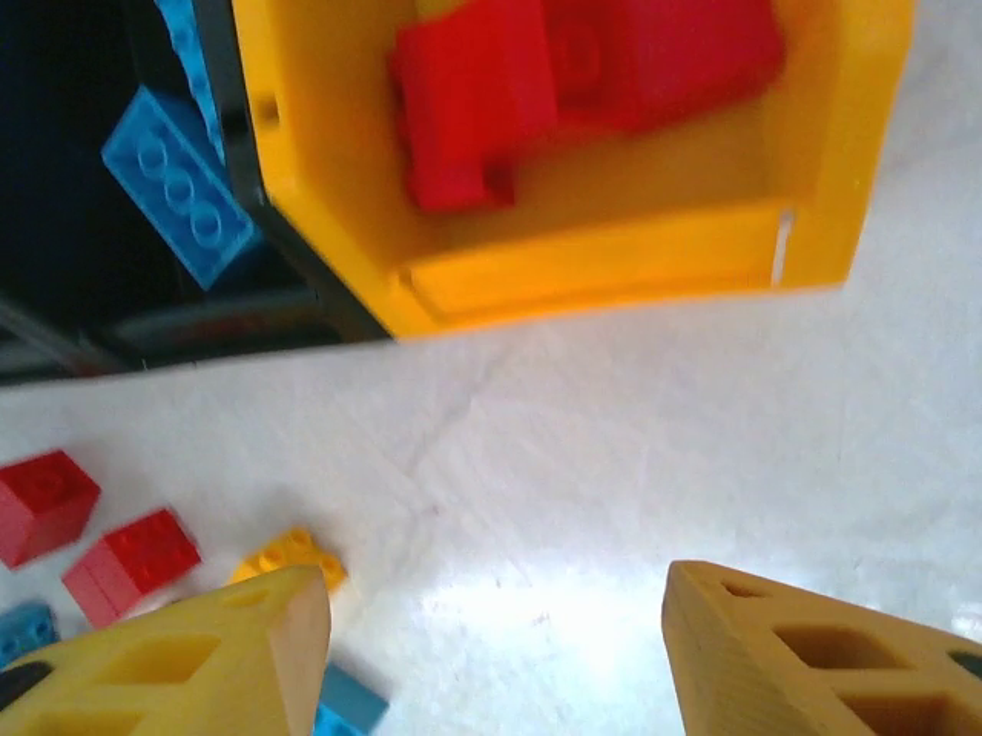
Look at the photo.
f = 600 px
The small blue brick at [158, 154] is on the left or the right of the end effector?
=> Left
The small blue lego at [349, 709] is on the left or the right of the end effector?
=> Left
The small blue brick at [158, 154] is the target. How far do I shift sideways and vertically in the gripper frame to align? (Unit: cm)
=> 11.7 cm left / 4.8 cm up
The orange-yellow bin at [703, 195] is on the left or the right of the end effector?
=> Right
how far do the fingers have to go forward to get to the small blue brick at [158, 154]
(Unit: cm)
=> Around 15.4 cm
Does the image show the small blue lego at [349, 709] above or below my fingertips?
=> Below
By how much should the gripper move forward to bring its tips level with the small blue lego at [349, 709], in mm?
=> Around 87 mm
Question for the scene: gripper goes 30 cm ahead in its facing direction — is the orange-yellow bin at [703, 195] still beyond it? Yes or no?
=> No
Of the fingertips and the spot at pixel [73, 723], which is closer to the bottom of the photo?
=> The spot at pixel [73, 723]
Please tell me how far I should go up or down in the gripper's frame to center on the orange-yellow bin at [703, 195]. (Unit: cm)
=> 4.1 cm up
